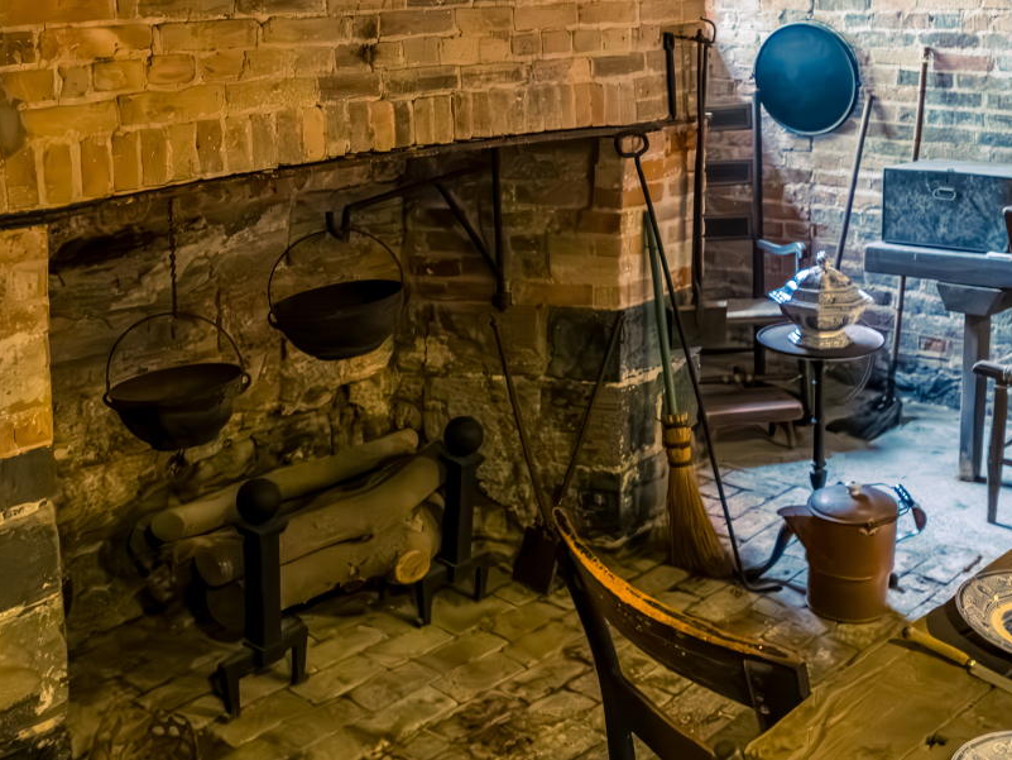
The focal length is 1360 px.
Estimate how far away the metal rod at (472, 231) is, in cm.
459.8
